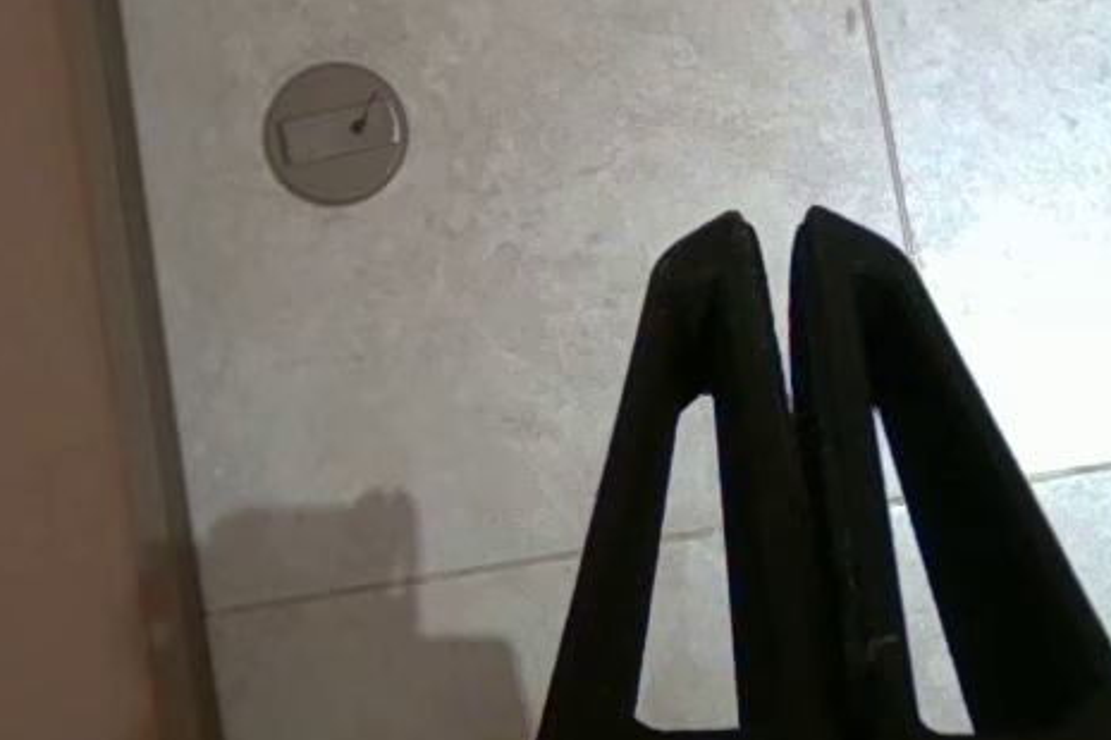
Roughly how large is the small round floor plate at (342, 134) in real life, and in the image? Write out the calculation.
Physical span ~ 5.9 cm
Edges: (264, 134), (409, 134)
Span in the image = 409 - 264 = 145 px
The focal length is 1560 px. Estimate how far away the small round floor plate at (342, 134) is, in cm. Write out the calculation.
Depth = focal length * physical span / span in the image = 1560 * 5.9 / 145 = 63.5 cm
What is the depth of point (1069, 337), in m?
0.617
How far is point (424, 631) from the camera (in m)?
0.617
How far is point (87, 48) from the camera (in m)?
0.604
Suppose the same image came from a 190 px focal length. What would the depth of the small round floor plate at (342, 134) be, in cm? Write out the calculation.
Depth = focal length * physical span / span in the image = 190 * 5.9 / 145 = 7.7 cm
